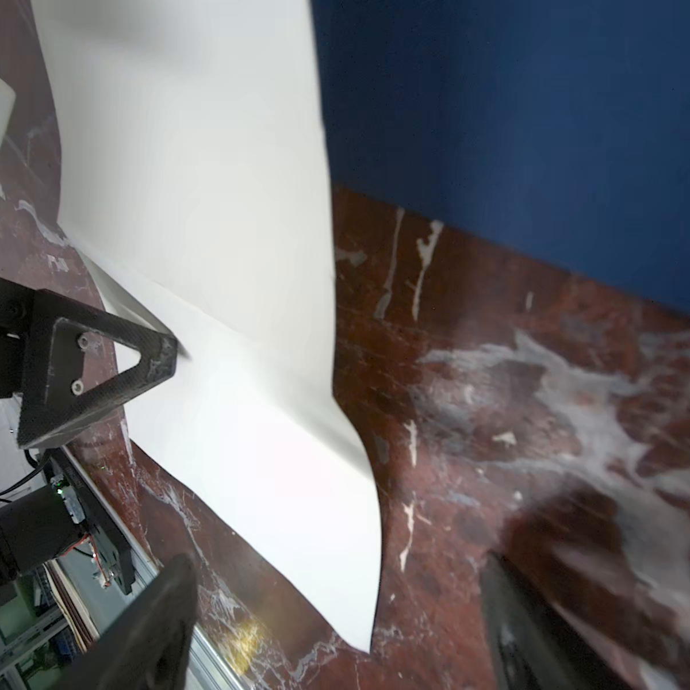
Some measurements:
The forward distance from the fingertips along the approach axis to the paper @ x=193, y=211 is 0.08 metres.
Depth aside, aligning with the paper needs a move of 0.05 metres left and 0.07 metres up.
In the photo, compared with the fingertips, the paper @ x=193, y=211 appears higher.
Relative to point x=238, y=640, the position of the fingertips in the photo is higher.
